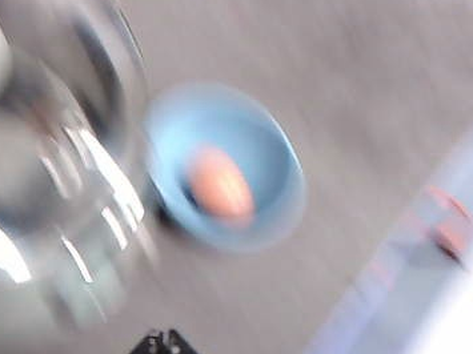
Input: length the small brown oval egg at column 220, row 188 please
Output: 6.6 centimetres
